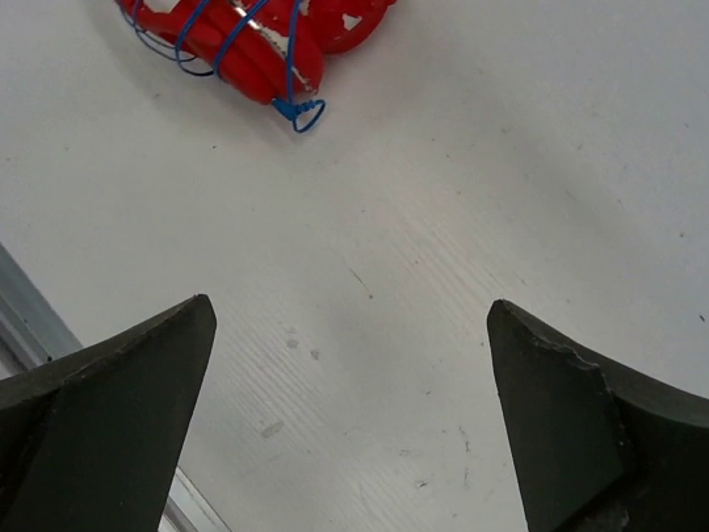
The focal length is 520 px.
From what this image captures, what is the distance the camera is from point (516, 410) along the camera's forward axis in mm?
124

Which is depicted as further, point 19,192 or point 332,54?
point 19,192

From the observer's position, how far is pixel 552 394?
99mm

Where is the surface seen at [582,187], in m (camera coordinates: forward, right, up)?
(0.309, 0.140, 0.048)

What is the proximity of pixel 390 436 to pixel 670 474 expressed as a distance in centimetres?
26.0

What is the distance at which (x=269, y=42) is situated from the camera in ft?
0.835

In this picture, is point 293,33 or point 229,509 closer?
point 293,33

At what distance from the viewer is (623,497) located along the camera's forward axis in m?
0.071

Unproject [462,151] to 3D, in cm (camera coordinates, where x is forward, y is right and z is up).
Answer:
(31.4, 6.7, 7.1)

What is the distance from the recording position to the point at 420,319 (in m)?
0.310

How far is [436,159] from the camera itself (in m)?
0.314

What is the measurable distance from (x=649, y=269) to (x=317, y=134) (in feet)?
0.720

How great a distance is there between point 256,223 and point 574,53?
22.5 cm

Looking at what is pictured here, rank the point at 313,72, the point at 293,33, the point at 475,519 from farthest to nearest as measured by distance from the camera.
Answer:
1. the point at 475,519
2. the point at 313,72
3. the point at 293,33

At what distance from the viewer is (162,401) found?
115mm

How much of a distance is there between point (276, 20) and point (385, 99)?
0.296 feet

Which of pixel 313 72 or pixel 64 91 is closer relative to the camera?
pixel 313 72

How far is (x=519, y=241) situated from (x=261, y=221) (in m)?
0.158

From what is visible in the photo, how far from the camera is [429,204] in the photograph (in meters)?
0.313

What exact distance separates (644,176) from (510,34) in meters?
0.121

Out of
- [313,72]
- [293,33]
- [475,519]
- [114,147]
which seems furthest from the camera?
[114,147]

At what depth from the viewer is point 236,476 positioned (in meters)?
0.311

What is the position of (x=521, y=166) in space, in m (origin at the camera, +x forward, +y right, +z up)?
(0.312, 0.103, 0.061)
